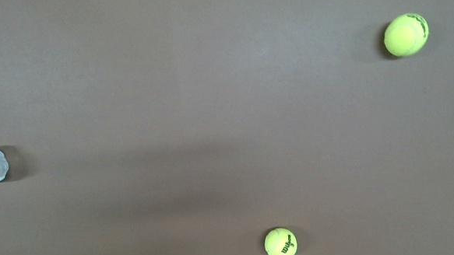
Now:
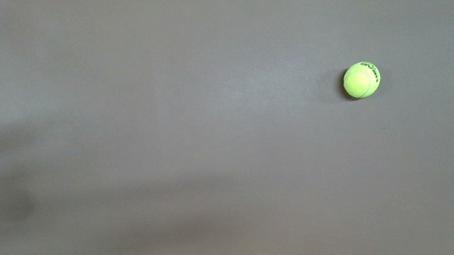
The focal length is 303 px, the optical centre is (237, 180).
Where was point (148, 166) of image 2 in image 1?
[167, 127]
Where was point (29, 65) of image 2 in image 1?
[39, 13]
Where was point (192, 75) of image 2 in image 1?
[216, 27]
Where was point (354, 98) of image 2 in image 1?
[395, 56]
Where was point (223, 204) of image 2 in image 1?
[244, 170]
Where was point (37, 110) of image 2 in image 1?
[50, 64]
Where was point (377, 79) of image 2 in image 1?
[424, 34]
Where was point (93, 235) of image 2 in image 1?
[110, 198]
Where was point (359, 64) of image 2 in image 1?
[405, 16]
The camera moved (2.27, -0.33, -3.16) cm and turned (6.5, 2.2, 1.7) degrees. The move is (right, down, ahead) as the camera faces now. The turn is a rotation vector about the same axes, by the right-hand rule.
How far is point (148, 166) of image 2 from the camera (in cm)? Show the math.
Same point in image 1: (167, 127)
Lens distortion: small
With the camera's turn undone = (167, 127) rotated by (-6.5, -2.2, -1.7) degrees = (155, 164)
Parallax in x = 155 - 148 = 7 px, too small to triangulate
Depth ≈ 63.8 cm
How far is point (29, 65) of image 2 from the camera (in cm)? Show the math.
Same point in image 1: (39, 13)
Lens distortion: small
With the camera's turn undone = (39, 13) rotated by (-6.5, -2.2, -1.7) degrees = (29, 58)
Parallax in y = 58 - 65 = -7 px, too small to triangulate
Depth ≈ 59.5 cm
